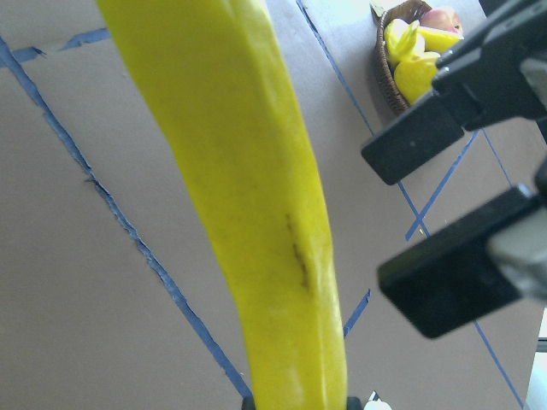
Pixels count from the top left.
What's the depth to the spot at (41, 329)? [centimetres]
Around 27.9 centimetres

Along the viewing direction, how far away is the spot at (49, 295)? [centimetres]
Around 28.7 centimetres

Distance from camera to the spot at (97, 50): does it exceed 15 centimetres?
Yes

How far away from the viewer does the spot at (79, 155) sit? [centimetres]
Around 32.4 centimetres

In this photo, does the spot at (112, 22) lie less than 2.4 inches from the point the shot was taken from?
No

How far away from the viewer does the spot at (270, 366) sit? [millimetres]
Around 128 millimetres

